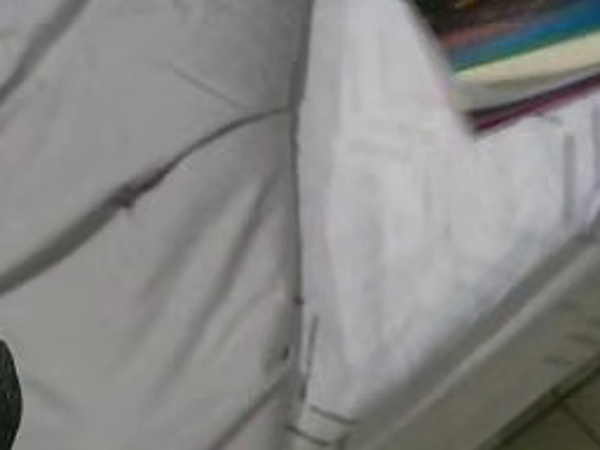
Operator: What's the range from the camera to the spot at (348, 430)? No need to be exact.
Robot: The spot at (348, 430) sits about 43cm away.
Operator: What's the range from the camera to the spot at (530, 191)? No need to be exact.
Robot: The spot at (530, 191) sits about 43cm away.
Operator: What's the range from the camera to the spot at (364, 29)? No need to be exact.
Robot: The spot at (364, 29) sits about 46cm away.
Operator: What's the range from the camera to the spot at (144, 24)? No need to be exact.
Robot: The spot at (144, 24) sits about 42cm away.
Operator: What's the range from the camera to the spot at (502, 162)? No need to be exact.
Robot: The spot at (502, 162) sits about 43cm away.
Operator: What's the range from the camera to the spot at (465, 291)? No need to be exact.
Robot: The spot at (465, 291) sits about 43cm away.
